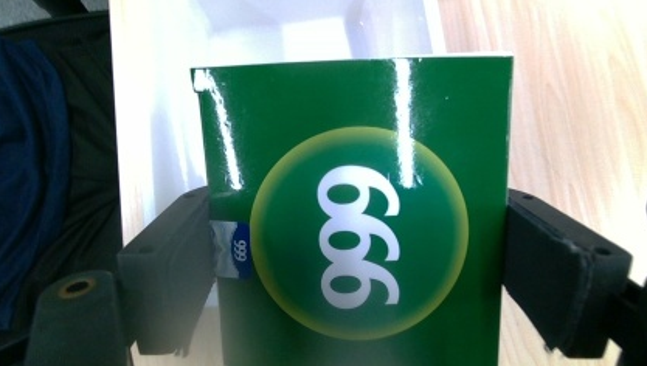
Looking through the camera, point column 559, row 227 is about 7.1 cm away.
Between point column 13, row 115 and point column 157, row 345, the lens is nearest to point column 157, row 345.
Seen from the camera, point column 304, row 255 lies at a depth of 8.3 cm.
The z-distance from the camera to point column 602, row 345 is 6.5 cm.
